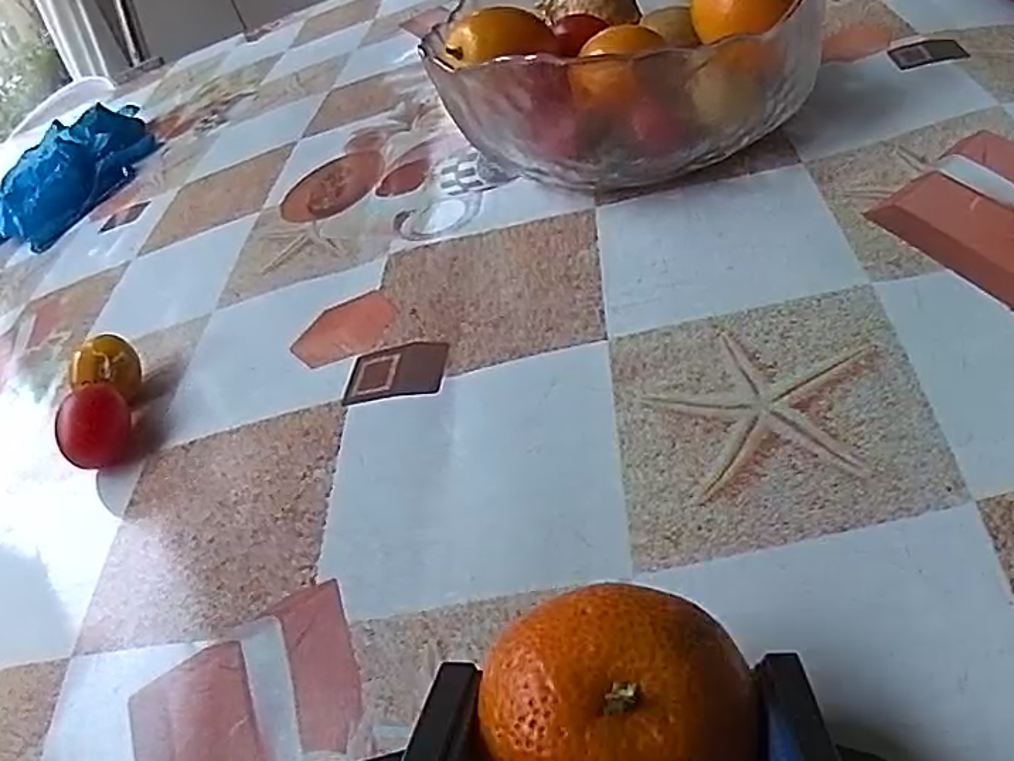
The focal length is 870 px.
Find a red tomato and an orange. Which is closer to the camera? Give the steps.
Red tomato: at (97, 418), depth ≈ 20.5 cm
Orange: at (616, 700), depth ≈ 10.0 cm
Comparison: 10.0 < 20.5
Closer: orange
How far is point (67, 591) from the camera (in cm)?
18.2
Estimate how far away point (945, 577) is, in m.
0.14
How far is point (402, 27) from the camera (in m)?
0.45
